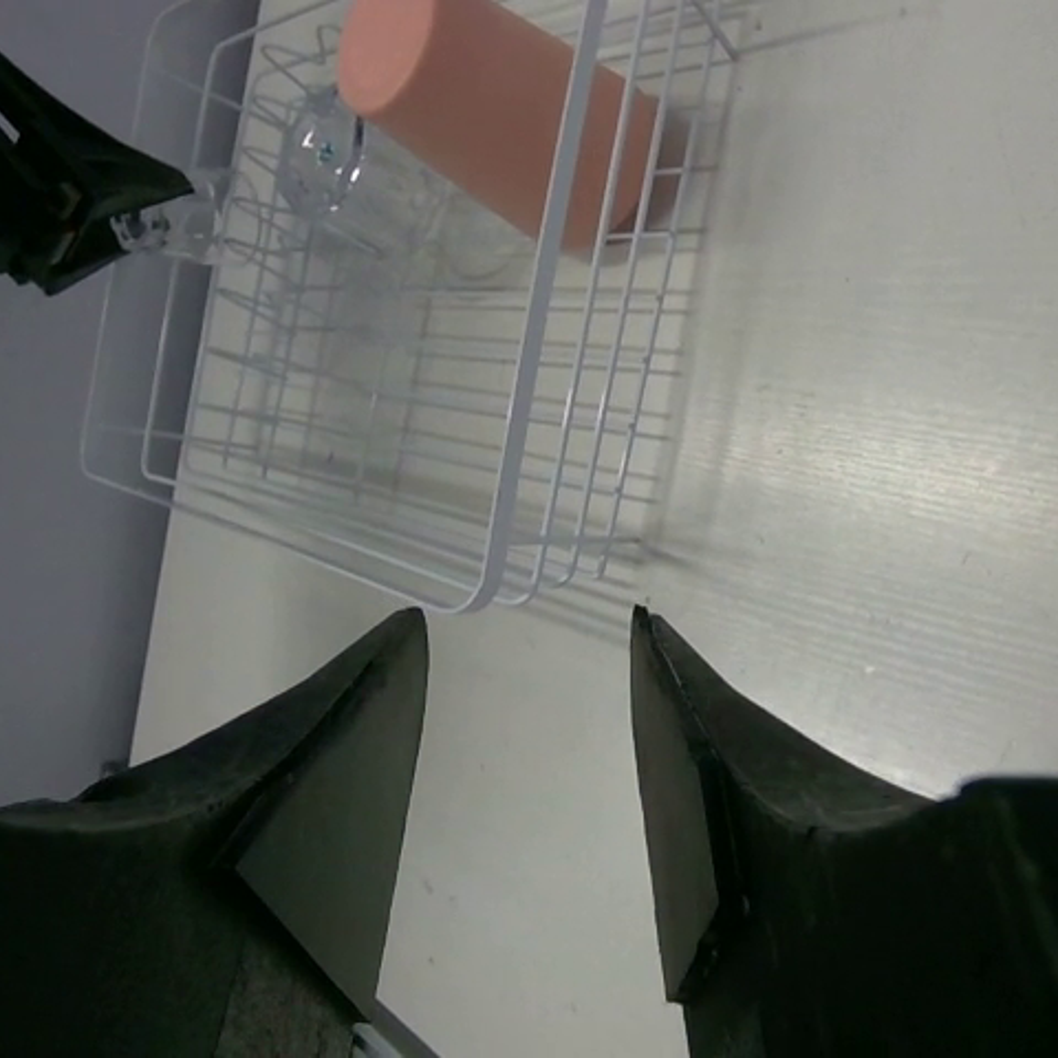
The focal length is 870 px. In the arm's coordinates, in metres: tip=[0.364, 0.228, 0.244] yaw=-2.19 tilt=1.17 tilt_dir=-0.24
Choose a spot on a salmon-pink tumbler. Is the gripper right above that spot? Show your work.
Salmon-pink tumbler: pixel (457, 78)
Spot straight below the gripper: (960, 642)
Gap right in the image ≈ -0.122 m
Gap up in the image ≈ 0.210 m
Image right, in the arm's axes = (cos(yaw), sin(yaw)) = (cos(-2.19), sin(-2.19)) = (-0.580, -0.814)
Image up, in the arm's axes = (-sin(yaw), cos(yaw)) = (0.814, -0.580)
Move = gap right × image right + gap up × image up = -0.122 × (-0.580, -0.814) + 0.210 × (0.814, -0.580) = (0.242, -0.022) m
New position = tip + move = (0.364, 0.228) + (0.242, -0.022) = (0.606, 0.206) m
Distance to move = √(0.242² + (-0.022)²) = 0.243 m
Lined up (within 0.02 m)? 0.243 ≥ 0.02, so no
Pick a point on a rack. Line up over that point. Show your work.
Rack: pixel (441, 419)
Spot straight below the gripper: (960, 642)
Gap right in the image ≈ -0.284 m
Gap up in the image ≈ 0.134 m
Image right, in the arm's axes = (cos(yaw), sin(yaw)) = (cos(-2.19), sin(-2.19)) = (-0.580, -0.814)
Image up, in the arm's axes = (-sin(yaw), cos(yaw)) = (0.814, -0.580)
Move = gap right × image right + gap up × image up = -0.284 × (-0.580, -0.814) + 0.134 × (0.814, -0.580) = (0.274, 0.153) m
New position = tip + move = (0.364, 0.228) + (0.274, 0.153) = (0.638, 0.381) m
Distance to move = √(0.274² + 0.153²) = 0.314 m
Lined up before the move (within 0.02 m)? 0.314 ≥ 0.02, so no
